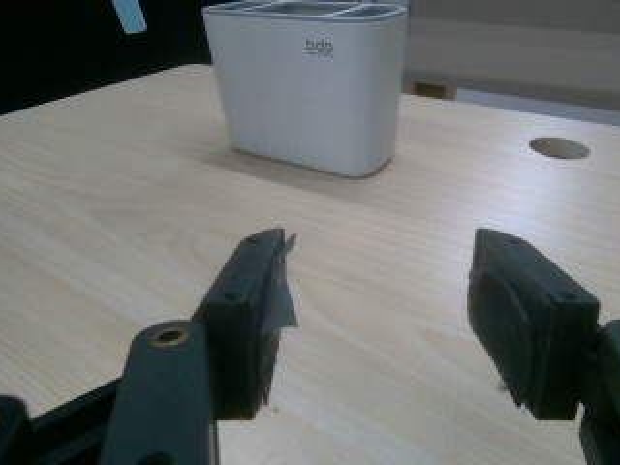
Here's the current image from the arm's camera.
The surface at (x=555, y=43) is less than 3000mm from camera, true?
yes
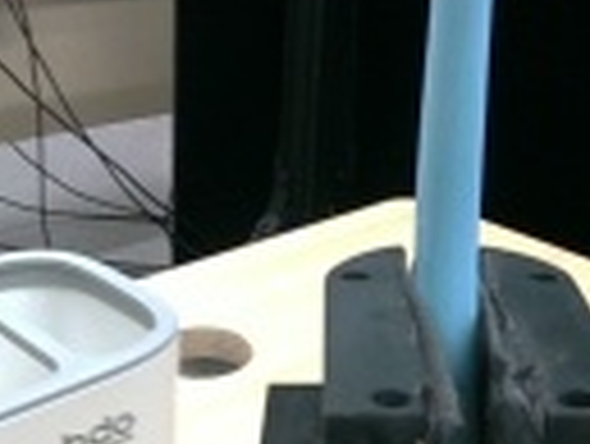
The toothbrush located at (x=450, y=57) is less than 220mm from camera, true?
yes
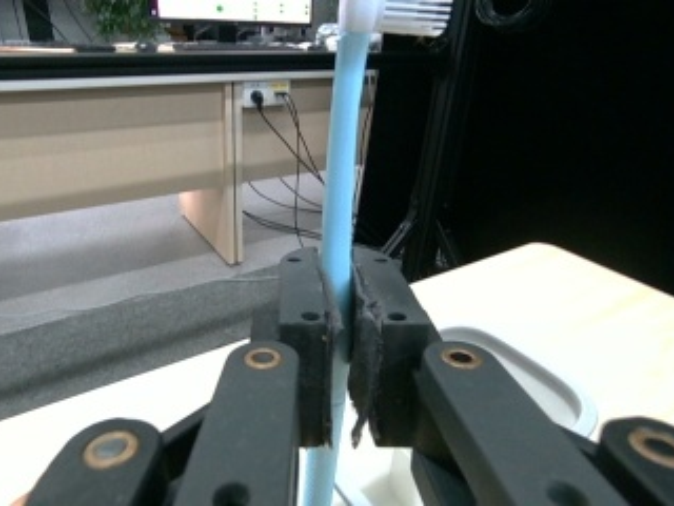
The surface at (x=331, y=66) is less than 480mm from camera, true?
no
